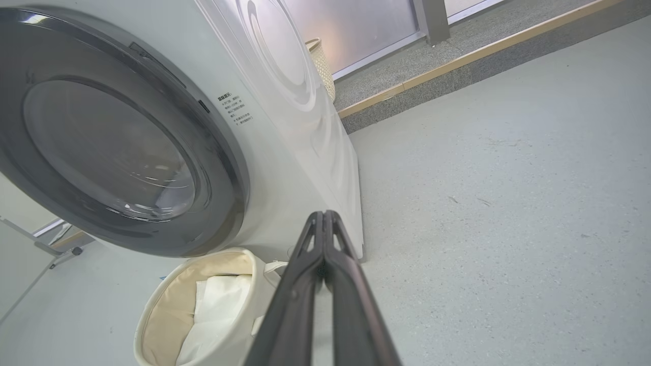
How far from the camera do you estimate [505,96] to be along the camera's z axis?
2.690ft

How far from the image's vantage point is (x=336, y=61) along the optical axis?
1237 mm

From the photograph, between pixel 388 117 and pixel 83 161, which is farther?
pixel 388 117

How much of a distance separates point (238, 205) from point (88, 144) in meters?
0.323

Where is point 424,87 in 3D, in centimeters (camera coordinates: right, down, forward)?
(40.3, -37.6, 98.1)

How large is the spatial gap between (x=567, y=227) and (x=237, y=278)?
28.34 inches

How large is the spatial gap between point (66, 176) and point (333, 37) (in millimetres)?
1109

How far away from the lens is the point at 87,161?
1.629ft

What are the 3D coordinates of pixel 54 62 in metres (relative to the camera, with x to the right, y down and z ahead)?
(-0.364, -0.164, 0.323)

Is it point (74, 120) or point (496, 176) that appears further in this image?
point (496, 176)

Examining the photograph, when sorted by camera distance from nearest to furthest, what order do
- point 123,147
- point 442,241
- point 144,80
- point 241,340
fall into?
point 144,80, point 241,340, point 123,147, point 442,241

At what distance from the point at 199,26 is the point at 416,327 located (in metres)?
0.596

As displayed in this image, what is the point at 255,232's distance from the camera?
1.816 feet

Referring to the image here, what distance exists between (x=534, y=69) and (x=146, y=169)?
47.58 inches

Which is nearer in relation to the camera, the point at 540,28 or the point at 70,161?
the point at 70,161

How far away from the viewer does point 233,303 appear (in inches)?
23.02

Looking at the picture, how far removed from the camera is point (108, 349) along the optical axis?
2.787 ft

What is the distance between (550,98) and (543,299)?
627 millimetres

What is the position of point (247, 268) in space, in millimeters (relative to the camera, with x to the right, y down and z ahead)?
(-172, 200, 580)

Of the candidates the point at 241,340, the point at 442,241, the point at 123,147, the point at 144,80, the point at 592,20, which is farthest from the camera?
the point at 592,20

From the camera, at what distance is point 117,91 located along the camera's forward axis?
1.117 ft

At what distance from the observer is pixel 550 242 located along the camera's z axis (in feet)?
1.518

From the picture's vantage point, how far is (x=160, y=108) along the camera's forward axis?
1.110ft
